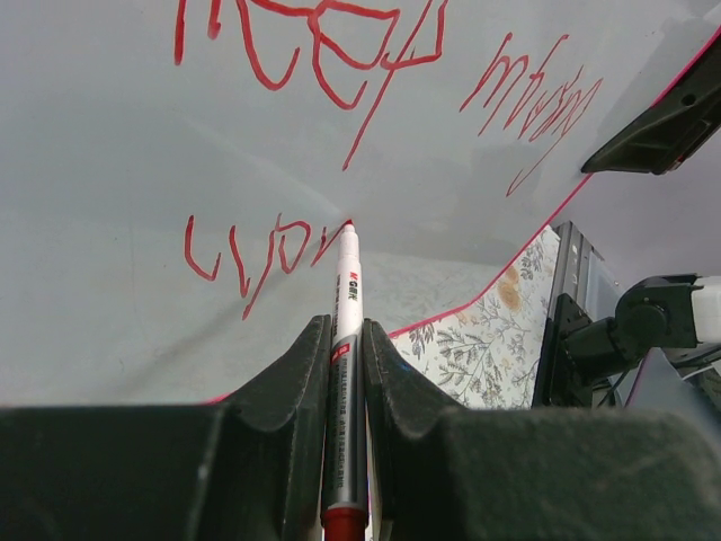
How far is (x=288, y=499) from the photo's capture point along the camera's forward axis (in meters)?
0.06

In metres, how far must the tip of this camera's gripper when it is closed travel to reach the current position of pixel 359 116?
0.07

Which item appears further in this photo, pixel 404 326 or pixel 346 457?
pixel 404 326

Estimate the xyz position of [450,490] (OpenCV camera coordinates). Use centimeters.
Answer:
(0.8, 1.8, 3.6)

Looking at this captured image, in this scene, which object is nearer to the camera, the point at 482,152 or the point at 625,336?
the point at 482,152

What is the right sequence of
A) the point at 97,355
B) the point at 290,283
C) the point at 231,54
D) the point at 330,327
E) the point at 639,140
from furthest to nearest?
the point at 639,140 → the point at 290,283 → the point at 97,355 → the point at 330,327 → the point at 231,54

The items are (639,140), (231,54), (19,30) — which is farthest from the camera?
(639,140)

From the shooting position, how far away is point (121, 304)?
15.0cm

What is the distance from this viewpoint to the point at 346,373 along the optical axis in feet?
0.38

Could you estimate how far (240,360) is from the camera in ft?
0.77

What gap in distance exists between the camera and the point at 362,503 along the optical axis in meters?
0.09

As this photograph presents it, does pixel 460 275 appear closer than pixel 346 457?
No

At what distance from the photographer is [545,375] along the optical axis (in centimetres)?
48.3

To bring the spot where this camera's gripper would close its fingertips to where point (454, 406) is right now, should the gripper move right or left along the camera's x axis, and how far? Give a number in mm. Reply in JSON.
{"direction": "right", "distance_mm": 19}

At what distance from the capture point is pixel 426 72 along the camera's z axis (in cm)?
15.4

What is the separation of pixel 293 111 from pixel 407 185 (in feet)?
0.27

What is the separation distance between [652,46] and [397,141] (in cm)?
18.8

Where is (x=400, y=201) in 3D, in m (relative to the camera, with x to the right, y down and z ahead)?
(0.023, -0.035, 0.211)

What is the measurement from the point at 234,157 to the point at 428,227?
0.14m

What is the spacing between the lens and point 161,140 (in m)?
0.11

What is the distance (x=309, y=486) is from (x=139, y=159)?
3.58 inches

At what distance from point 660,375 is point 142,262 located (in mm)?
779

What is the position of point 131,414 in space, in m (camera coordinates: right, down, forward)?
(-0.017, 0.011, 0.034)

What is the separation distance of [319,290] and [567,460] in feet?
0.66

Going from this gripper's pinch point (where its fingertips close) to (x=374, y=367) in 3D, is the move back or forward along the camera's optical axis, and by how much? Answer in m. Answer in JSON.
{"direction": "back", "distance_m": 0.052}

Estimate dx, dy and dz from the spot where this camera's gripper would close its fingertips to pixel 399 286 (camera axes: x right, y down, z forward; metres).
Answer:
(0.033, -0.010, 0.146)

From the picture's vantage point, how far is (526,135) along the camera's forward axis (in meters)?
0.24
